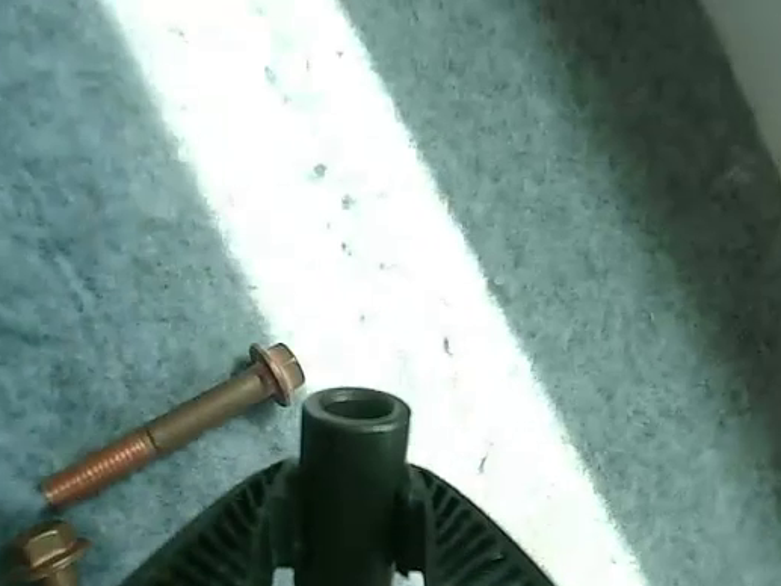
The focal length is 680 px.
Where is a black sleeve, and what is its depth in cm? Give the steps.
Pixel: (348, 482)
Edges: (297, 497), (401, 503)
Size in the image = sqrt((401 - 297)^2 + (503 - 497)^2) = 104 px
Actual size ≈ 1.8 cm
Distance = focal length * actual size / size in the image = 680 * 1.8 / 104 = 11.8 cm
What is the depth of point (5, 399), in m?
0.177
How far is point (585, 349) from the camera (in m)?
0.262
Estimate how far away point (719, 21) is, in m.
0.315
